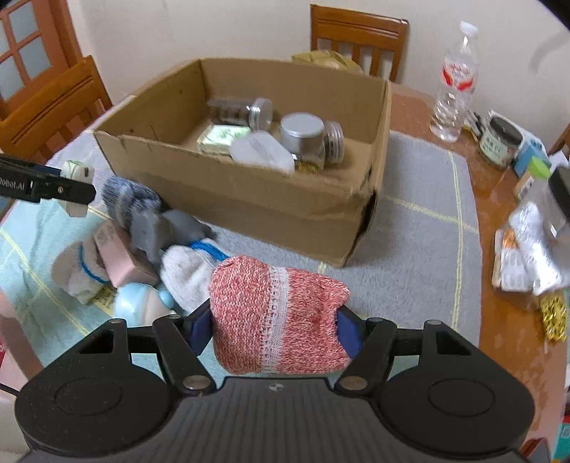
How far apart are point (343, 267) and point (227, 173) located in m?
0.138

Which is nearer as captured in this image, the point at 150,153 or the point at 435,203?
the point at 150,153

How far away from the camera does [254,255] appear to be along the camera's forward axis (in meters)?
0.260

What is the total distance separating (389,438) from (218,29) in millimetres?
1459

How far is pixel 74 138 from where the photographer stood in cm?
43.2

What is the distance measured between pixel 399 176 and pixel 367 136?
0.078 metres

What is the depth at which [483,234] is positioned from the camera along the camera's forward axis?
0.266 m

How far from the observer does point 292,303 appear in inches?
4.70

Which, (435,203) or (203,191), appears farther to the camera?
(435,203)

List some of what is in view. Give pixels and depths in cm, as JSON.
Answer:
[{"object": "grey toy elephant", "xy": [160, 228], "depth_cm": 21.2}, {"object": "silver tin", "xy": [303, 135], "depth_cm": 21.6}, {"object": "rolled red-and-white knitted sock", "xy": [276, 315], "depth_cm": 11.7}, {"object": "pink carton", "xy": [121, 256], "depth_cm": 21.3}]

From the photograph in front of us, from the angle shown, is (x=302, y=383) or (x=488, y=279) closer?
(x=302, y=383)

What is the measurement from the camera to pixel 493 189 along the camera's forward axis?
1.032 feet

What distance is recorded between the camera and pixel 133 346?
0.079 meters

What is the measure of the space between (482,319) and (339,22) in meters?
1.091

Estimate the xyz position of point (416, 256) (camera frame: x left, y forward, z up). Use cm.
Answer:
(-14.7, 25.1, -1.4)

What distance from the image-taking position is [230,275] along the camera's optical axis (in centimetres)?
12.3

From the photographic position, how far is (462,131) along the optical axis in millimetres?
404

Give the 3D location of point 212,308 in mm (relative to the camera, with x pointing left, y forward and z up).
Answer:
(30, 120, -31)
